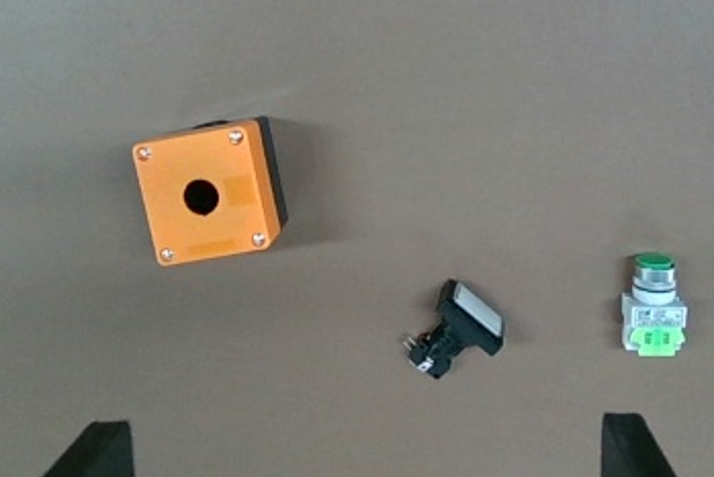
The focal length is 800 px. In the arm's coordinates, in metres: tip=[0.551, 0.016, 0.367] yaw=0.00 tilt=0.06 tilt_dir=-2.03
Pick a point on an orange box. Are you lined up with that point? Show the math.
Orange box: at (209, 179)
Going straight down, the gripper lands at: (424, 146)
Error right in the picture: about -0.128 m
Error up in the picture: about -0.008 m
Picture right, in the arm's axes = (cos(yaw), sin(yaw)) = (cos(0.00), sin(0.00)) = (1.000, 0.000)
Picture up, in the arm's axes = (-sin(yaw), cos(yaw)) = (0.000, 1.000)
Move = error right * picture right + error up * picture up = -0.128 * (1.000, 0.000) + (-0.008) * (0.000, 1.000) = (-0.128, -0.008) m
Goal = tip + move = (0.551, 0.016) + (-0.128, -0.008) = (0.423, 0.008) m
Distance to move = sqrt((-0.128)^2 + (-0.008)^2) = 0.128 m
Lined up (within 0.02 m)? 0.128 >= 0.02, so no
